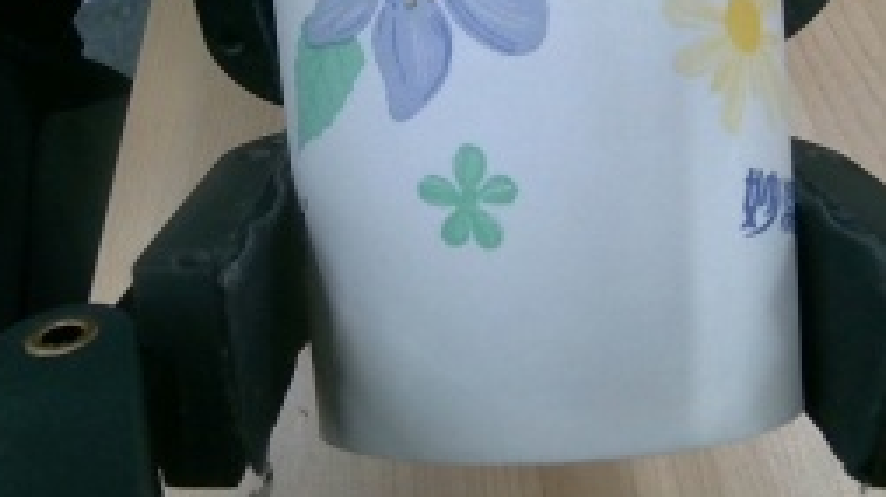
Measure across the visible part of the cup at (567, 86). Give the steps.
Physical size ≈ 4.9 cm
Endpoints: (285, 102), (781, 74)
Size in pixels = √((781 - 285)² + (102 - 74)²) = 497 px
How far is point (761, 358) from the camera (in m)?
0.072
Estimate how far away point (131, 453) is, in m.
0.053
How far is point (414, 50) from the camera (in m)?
0.067
